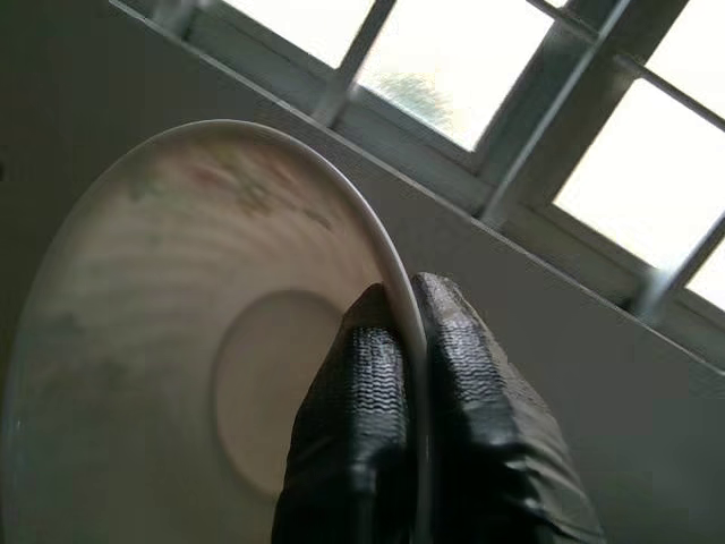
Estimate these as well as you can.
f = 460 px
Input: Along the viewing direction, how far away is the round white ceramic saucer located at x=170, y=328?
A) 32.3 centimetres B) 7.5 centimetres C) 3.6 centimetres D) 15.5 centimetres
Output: D)
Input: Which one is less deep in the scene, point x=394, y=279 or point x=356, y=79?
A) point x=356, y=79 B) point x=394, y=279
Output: B)
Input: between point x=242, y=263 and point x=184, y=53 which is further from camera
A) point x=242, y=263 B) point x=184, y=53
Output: B)
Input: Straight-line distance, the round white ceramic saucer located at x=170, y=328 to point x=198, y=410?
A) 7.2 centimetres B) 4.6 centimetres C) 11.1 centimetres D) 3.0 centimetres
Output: D)
